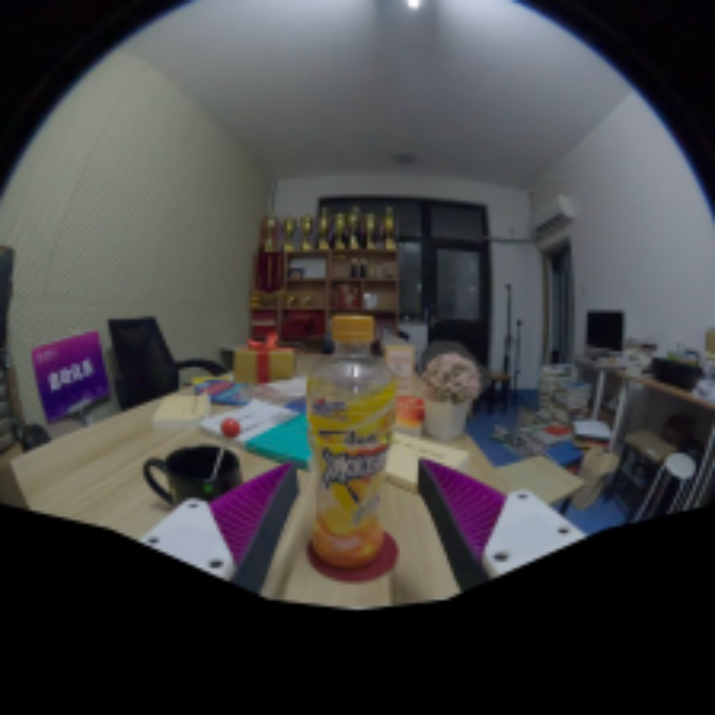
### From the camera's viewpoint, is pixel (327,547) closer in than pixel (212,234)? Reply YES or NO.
YES

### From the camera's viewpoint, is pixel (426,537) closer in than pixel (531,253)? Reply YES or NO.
YES

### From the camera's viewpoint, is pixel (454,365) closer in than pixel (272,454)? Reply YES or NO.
NO

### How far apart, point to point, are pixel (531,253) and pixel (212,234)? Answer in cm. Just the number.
409.4

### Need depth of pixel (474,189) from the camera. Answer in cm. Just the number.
319.1

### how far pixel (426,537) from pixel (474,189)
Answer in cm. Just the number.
420.0

